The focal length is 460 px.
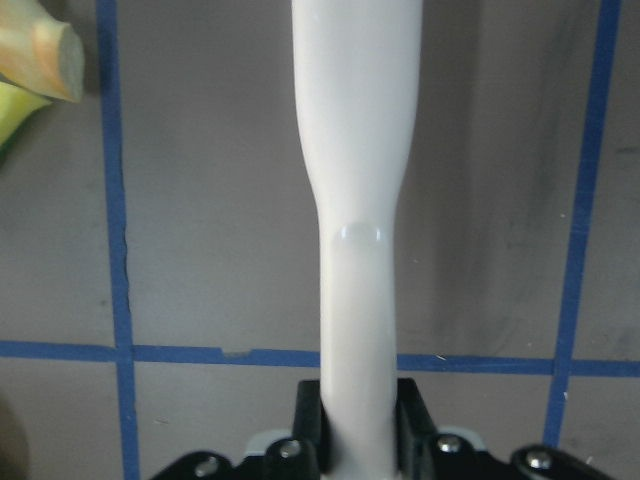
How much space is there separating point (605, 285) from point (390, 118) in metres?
0.181

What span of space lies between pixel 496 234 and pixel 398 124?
126 mm

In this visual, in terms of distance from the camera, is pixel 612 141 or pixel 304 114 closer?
pixel 304 114

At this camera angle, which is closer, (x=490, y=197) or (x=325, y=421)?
(x=325, y=421)

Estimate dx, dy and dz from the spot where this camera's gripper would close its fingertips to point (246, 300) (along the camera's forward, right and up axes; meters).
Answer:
(0.091, -0.053, 0.026)

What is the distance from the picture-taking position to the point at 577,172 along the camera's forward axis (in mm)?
236

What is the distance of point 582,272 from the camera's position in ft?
0.810

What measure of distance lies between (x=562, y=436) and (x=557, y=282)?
9.4 cm

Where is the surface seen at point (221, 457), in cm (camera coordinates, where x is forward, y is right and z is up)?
(10.9, -2.4, -5.1)

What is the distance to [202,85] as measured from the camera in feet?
0.749

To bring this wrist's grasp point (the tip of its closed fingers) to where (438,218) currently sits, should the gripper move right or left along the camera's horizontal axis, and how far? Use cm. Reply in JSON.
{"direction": "right", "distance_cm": 4.9}

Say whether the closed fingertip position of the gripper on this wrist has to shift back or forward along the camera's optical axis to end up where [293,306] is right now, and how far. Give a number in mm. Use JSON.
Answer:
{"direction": "forward", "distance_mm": 91}

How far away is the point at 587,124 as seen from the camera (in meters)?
0.231

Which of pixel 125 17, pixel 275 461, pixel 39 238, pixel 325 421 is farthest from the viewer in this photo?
pixel 39 238

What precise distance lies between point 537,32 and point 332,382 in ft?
0.635

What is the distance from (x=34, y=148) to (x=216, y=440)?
0.612ft

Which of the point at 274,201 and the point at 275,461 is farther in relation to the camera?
the point at 274,201

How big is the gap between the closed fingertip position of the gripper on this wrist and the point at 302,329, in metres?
0.097

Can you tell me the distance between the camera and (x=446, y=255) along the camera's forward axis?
0.246m

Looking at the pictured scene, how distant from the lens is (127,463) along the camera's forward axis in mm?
272

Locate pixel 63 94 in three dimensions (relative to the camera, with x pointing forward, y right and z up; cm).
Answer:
(20.9, -11.7, 6.7)

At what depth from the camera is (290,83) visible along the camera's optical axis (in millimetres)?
229

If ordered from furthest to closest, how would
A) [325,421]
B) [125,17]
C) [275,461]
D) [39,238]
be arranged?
[39,238]
[125,17]
[325,421]
[275,461]

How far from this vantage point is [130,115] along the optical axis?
0.231 metres

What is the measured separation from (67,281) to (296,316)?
12.5 cm

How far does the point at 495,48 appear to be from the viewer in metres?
0.224

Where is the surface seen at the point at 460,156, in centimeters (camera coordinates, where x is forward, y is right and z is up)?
(23.5, 7.0, 4.3)
